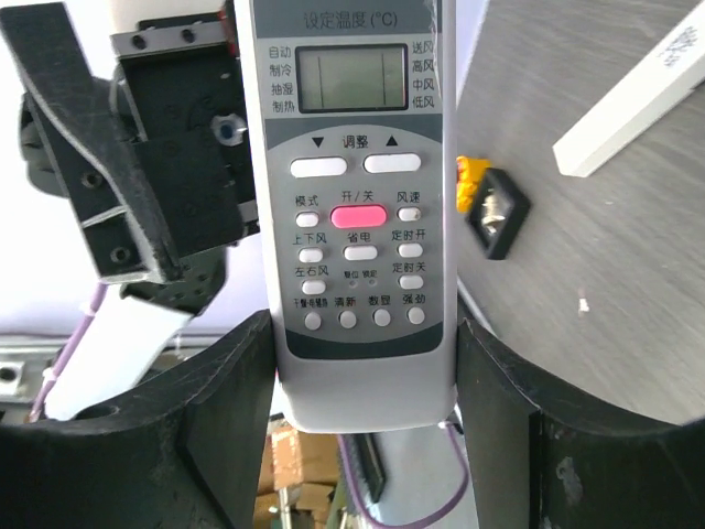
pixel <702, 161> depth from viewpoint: 27.7 centimetres
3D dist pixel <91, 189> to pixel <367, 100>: 12.0 centimetres
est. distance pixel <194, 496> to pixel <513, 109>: 47.3 centimetres
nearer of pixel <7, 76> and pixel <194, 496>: pixel <194, 496>
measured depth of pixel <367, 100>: 11.8 centimetres
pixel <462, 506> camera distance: 52.7 centimetres
